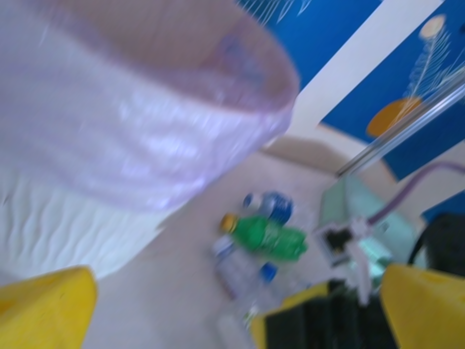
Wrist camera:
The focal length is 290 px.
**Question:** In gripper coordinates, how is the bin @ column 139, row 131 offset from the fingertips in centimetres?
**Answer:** To get to the bin @ column 139, row 131: 4.8 cm left, 3.0 cm up and 6.6 cm forward.

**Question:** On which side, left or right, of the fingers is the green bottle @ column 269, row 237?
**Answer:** Pretty sure it's right.

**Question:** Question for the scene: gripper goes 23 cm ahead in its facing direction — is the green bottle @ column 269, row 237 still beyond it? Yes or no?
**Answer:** Yes

